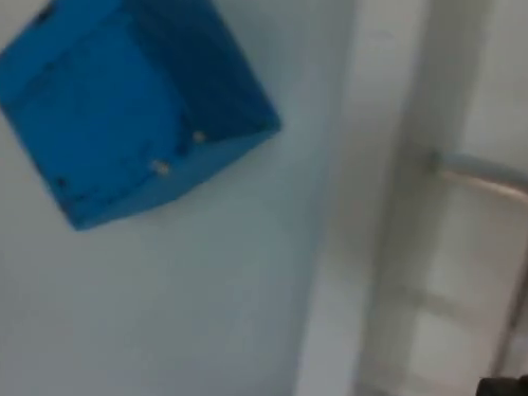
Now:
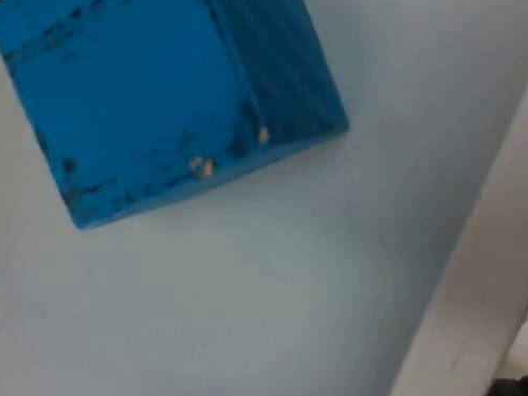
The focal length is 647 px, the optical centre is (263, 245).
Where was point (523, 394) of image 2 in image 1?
on the gripper
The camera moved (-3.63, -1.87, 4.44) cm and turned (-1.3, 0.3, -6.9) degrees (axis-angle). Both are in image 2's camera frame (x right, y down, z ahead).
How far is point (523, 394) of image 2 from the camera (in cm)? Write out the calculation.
In image 1: it moves with the camera, so can't triangulate
Depth ≈ 10.8 cm
